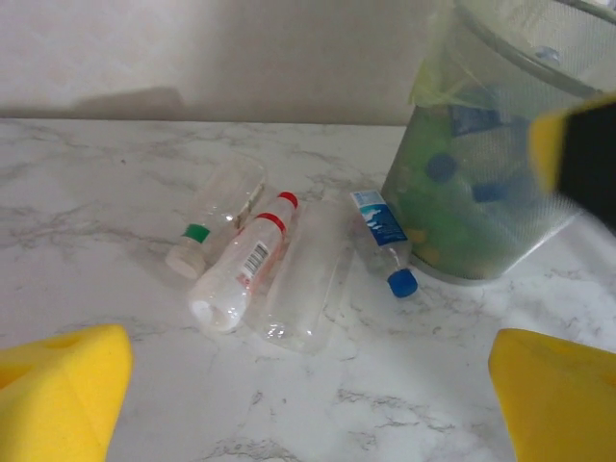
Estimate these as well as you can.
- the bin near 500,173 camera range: 36 cm
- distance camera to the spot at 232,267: 38 cm
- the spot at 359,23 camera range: 56 cm
